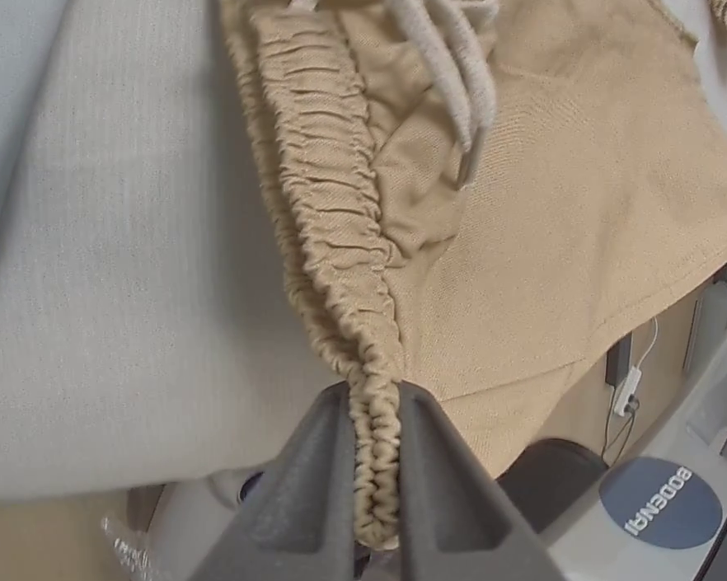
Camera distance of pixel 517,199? Approx. 19.3 centimetres.
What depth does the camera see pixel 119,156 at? Approx. 12.0 centimetres.
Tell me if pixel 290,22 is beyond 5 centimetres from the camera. Yes.
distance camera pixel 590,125 Approx. 24.3 centimetres.
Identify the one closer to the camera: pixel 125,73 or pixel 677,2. Pixel 125,73.
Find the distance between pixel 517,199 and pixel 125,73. Approx. 17.2 centimetres.
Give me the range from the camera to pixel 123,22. Approx. 10.5 centimetres.
